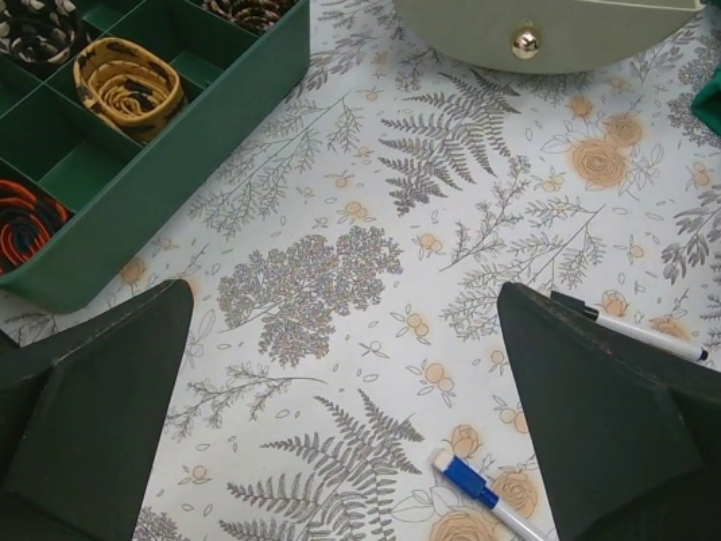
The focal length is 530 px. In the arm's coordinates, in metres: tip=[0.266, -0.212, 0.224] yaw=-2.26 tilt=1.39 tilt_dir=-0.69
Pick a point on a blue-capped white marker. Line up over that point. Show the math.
Blue-capped white marker: at (450, 467)
Spot straight below the gripper: (345, 421)
Error right in the picture ≈ 0.061 m
Error up in the picture ≈ -0.027 m
Picture right, in the arm's axes = (cos(yaw), sin(yaw)) = (cos(-2.26), sin(-2.26)) = (-0.636, -0.772)
Picture up, in the arm's axes = (-sin(yaw), cos(yaw)) = (0.772, -0.636)
Move = error right × picture right + error up × picture up = 0.061 × (-0.636, -0.772) + (-0.027) × (0.772, -0.636) = (-0.060, -0.030) m
Goal = tip + move = (0.266, -0.212) + (-0.060, -0.030) = (0.206, -0.242) m
Length of the move = √((-0.060)² + (-0.030)²) = 0.067 m
Lined up before the move (within 0.02 m)? 0.067 ≥ 0.02, so no
